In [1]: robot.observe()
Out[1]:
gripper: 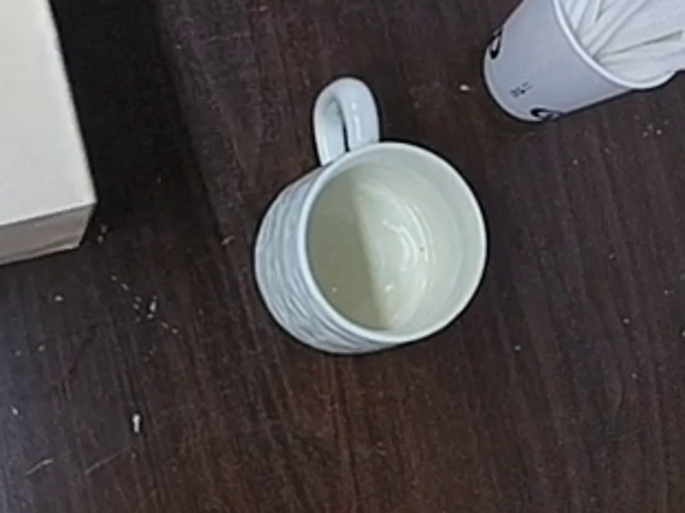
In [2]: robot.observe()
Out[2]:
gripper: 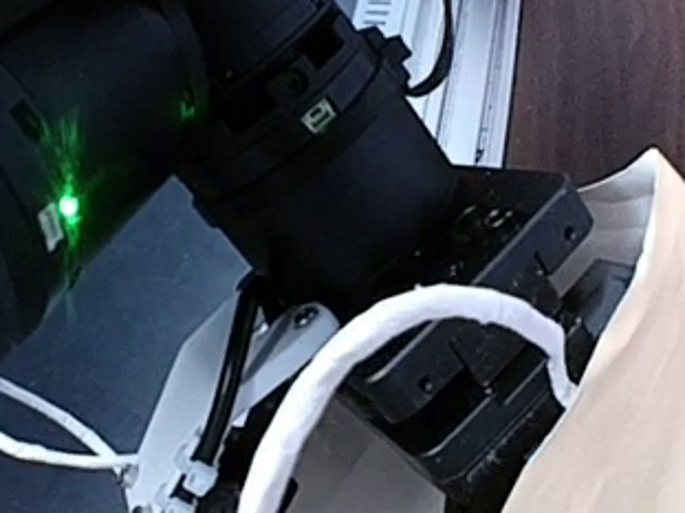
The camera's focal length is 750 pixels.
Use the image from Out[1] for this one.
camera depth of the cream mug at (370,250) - 41.5 cm
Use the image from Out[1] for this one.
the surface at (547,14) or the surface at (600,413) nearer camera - The surface at (547,14)
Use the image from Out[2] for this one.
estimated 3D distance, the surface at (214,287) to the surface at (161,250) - 4.9 cm
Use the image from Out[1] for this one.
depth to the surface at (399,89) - 43.7 cm
